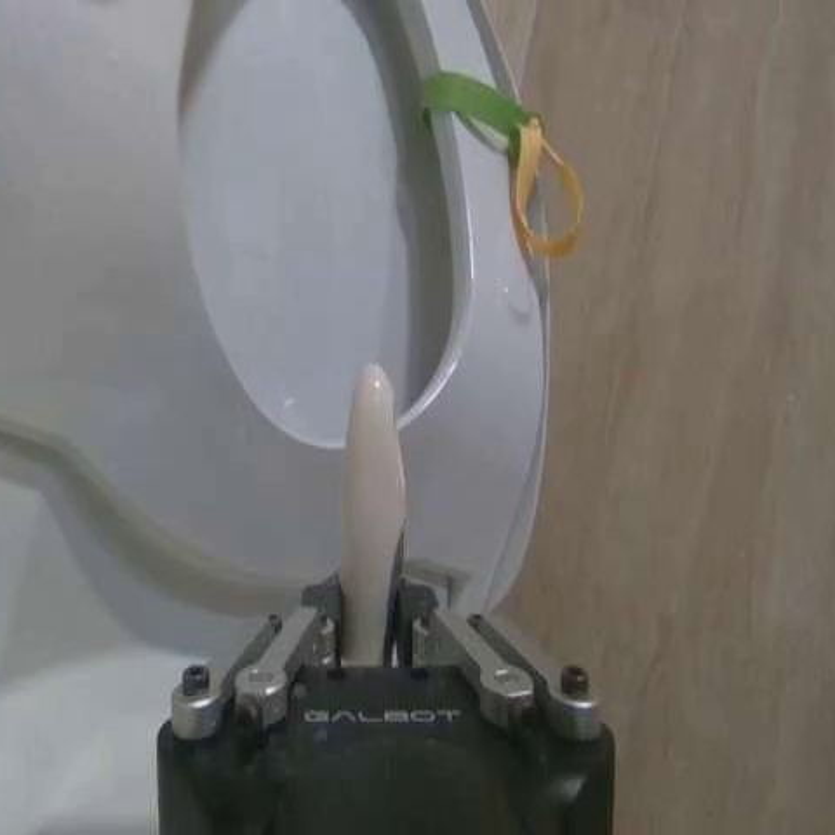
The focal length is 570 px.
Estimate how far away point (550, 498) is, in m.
0.71
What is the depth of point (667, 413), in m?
0.63
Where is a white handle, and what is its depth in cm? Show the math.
Location: (374, 498)
Edge pixels: (344, 514), (406, 518)
Size in pixels = sqrt((406 - 344)^2 + (518 - 514)^2) = 62 px
Actual size ≈ 2.1 cm
Depth = focal length * actual size / size in pixels = 570 * 2.1 / 62 = 19.3 cm
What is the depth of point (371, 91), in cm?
41.3
